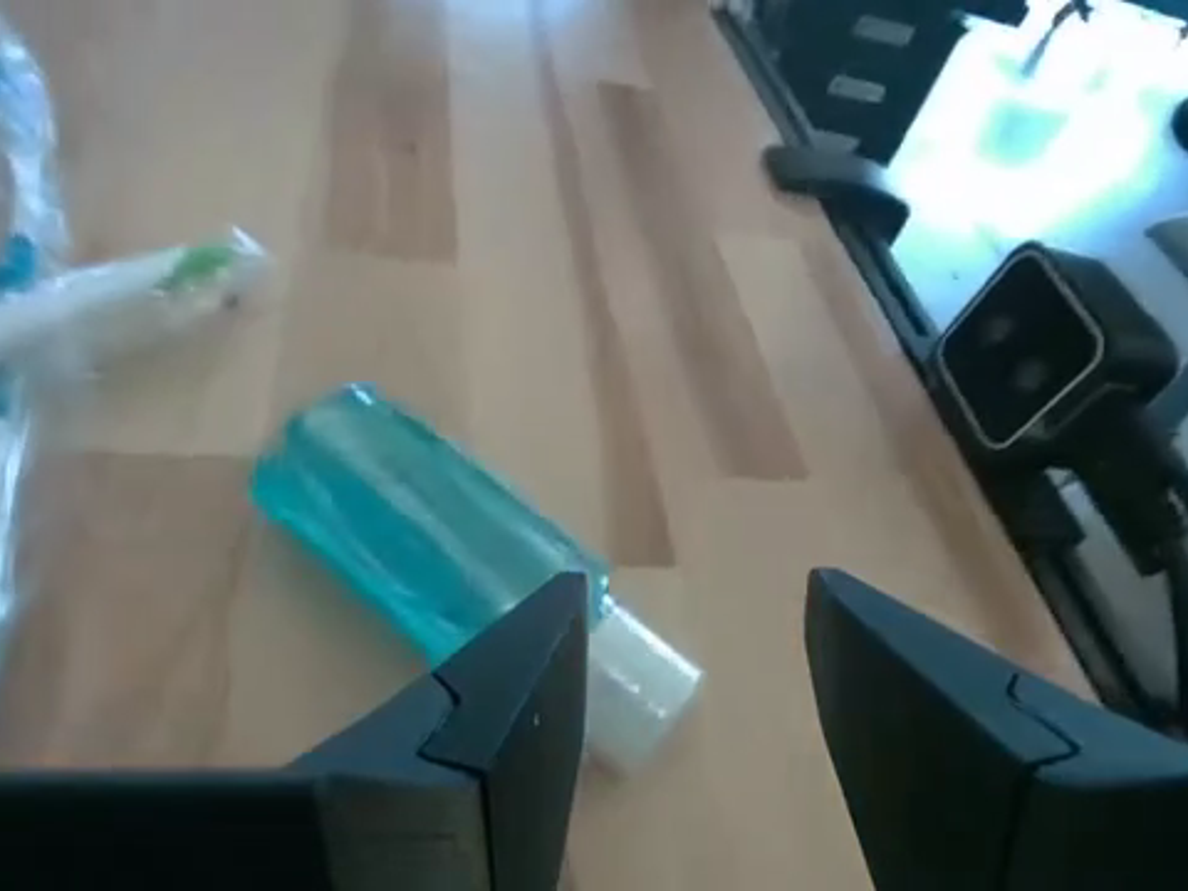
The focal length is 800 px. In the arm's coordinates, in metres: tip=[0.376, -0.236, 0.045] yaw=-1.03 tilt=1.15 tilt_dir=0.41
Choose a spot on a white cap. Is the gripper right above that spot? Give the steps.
White cap: at (642, 689)
Going straight down, the gripper lands at: (636, 709)
Offset right in the image ≈ 0.001 m
Offset up in the image ≈ 0.003 m
Image right, in the arm's axes = (cos(yaw), sin(yaw)) = (cos(-1.03), sin(-1.03)) = (0.515, -0.857)
Image up, in the arm's axes = (-sin(yaw), cos(yaw)) = (0.857, 0.515)
Move = offset right × image right + offset up × image up = 0.001 × (0.515, -0.857) + 0.003 × (0.857, 0.515) = (0.003, 0.001) m
New position = tip + move = (0.376, -0.236) + (0.003, 0.001) = (0.379, -0.235) m
Length of the move = √(0.003² + 0.001²) = 0.003 m
Lined up (within 0.02 m)? 0.003 < 0.02, so yes
